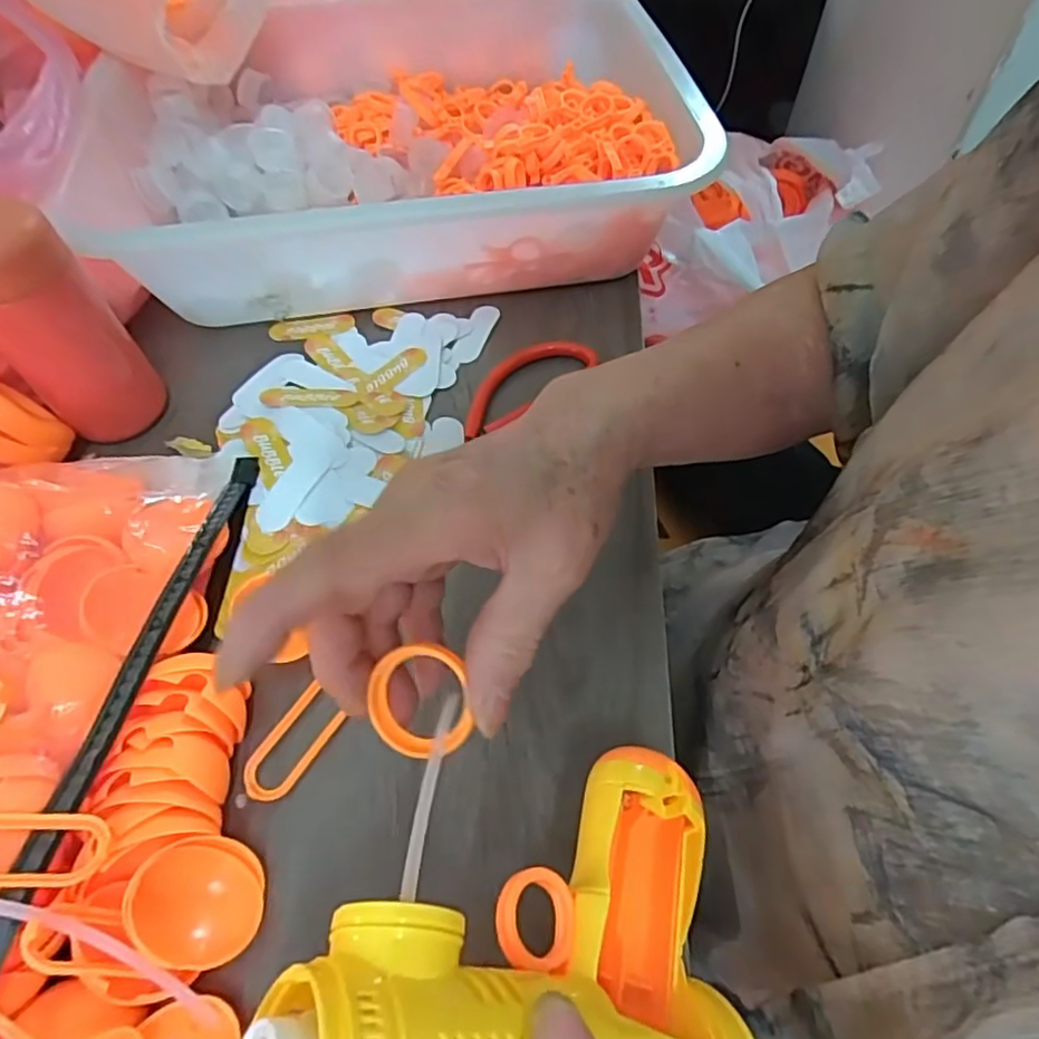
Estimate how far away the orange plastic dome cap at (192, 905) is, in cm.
22.6
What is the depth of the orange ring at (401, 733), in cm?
20.8
